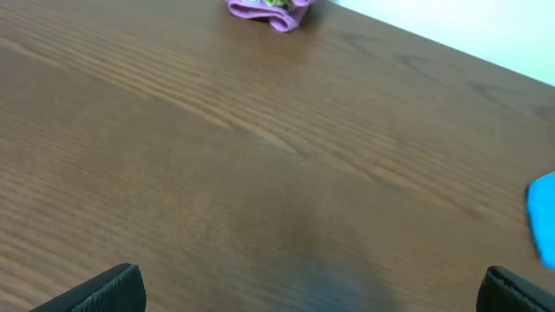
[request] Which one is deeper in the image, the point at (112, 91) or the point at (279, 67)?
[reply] The point at (279, 67)
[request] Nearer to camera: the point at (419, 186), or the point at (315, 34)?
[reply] The point at (419, 186)
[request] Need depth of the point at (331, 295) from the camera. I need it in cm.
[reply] ~24.0 cm
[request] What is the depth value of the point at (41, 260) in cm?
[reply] ~22.2 cm
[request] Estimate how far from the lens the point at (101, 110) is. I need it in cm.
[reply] ~31.3 cm
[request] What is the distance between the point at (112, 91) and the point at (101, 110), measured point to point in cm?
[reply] ~2.7 cm
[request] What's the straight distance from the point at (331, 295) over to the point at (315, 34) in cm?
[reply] ~35.8 cm
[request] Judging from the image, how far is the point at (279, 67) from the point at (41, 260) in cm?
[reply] ~28.6 cm
